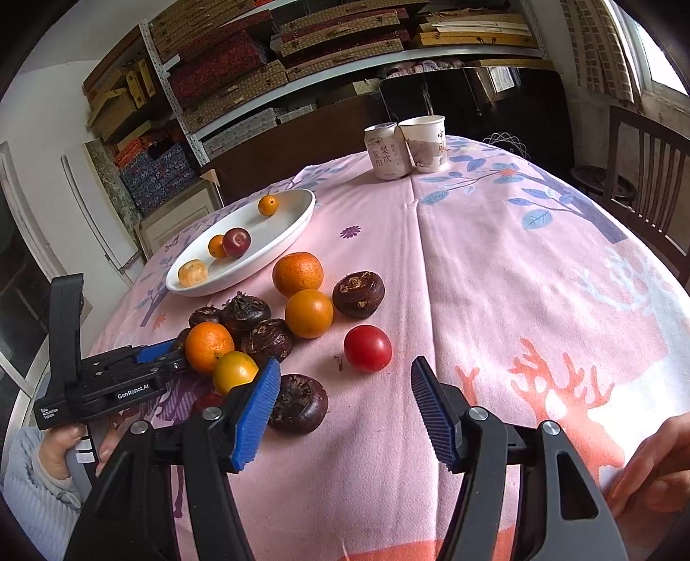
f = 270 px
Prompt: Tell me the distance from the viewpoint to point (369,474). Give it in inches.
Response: Point (369,474) sits about 4.5 in away.

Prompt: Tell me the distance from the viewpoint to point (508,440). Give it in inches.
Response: Point (508,440) sits about 2.5 in away.

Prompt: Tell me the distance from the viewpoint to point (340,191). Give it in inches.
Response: Point (340,191) sits about 16.7 in away.

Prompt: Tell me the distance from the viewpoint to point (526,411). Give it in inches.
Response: Point (526,411) sits about 4.3 in away.

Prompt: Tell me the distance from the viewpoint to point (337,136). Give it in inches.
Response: Point (337,136) sits about 40.3 in away.

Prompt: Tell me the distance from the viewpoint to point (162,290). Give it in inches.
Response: Point (162,290) sits about 15.8 in away.

